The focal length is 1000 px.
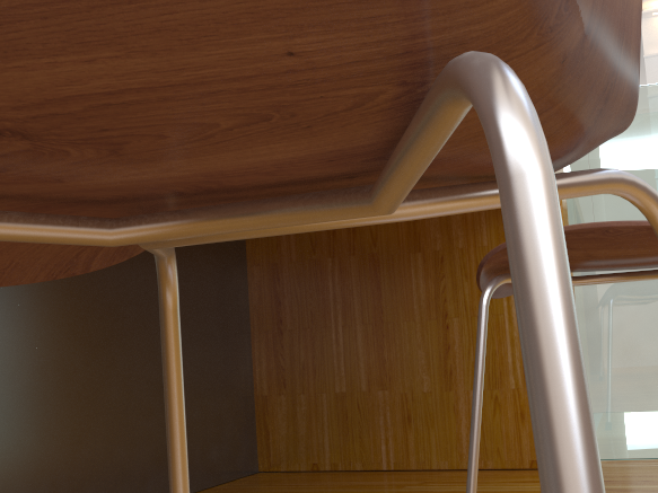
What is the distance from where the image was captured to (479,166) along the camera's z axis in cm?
39

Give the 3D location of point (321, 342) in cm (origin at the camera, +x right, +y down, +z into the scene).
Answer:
(-2, 21, 219)

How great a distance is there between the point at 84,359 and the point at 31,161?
57.4 inches

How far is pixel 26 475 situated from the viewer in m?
1.59

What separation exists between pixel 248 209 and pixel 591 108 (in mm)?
139

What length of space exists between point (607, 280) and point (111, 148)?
1056mm

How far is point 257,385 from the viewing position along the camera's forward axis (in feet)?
7.40

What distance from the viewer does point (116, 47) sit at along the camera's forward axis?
0.82 feet

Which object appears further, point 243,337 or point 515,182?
point 243,337

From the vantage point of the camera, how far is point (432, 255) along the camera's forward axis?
82.4 inches

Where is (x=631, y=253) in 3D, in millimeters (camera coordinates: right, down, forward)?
(349, 8, 1143)

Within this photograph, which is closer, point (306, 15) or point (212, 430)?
point (306, 15)

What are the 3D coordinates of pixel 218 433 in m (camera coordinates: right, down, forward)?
(-0.23, 0.39, 2.11)

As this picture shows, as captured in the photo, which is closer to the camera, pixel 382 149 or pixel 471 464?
pixel 382 149

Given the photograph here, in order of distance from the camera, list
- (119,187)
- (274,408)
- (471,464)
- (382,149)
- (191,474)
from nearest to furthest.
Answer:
(382,149) → (119,187) → (471,464) → (191,474) → (274,408)

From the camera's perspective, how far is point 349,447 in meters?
2.15

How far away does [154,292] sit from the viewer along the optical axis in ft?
6.38

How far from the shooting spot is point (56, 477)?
65.0 inches

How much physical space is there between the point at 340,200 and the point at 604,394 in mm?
1796

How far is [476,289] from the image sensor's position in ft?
6.72

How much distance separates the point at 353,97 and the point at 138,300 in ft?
5.46

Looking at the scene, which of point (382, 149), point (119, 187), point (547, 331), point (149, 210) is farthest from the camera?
point (149, 210)

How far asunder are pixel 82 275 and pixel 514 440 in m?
0.90
